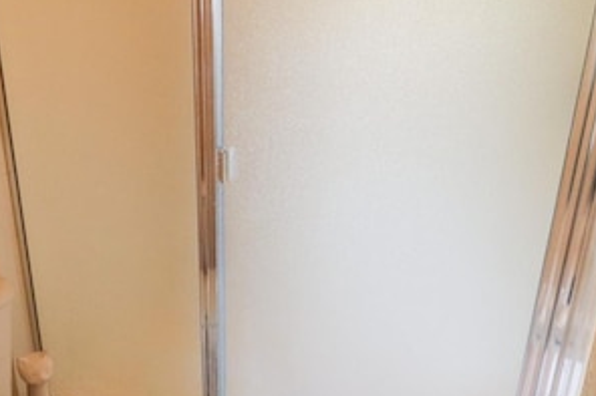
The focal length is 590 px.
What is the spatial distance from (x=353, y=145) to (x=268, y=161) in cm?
21

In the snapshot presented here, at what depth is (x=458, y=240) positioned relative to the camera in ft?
4.45

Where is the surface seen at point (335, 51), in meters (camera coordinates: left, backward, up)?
(-0.08, -1.31, 0.32)

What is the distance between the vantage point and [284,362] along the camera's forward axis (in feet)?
5.17

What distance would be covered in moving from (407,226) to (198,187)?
1.73 ft

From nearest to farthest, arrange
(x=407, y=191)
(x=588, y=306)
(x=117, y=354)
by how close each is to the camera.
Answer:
1. (x=588, y=306)
2. (x=407, y=191)
3. (x=117, y=354)

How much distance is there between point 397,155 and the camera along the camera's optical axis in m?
1.34

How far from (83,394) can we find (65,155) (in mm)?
800

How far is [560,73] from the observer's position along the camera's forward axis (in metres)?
1.21

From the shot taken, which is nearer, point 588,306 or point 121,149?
point 588,306

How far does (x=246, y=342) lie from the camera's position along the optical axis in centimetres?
160

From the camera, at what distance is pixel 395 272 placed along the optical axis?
1417mm

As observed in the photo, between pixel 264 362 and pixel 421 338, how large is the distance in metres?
0.43

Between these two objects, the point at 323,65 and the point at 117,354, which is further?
the point at 117,354

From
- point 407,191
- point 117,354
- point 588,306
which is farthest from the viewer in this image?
point 117,354

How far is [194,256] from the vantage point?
61.6 inches

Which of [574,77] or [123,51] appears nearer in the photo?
[574,77]

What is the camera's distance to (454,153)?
51.5 inches

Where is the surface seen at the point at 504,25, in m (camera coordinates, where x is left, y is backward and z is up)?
(-0.39, -1.21, 0.33)

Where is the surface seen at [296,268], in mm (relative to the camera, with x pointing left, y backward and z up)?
(8, -1490, -180)

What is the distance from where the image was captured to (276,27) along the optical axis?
52.6 inches

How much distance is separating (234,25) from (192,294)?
72cm

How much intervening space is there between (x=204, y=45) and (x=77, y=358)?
1082 mm
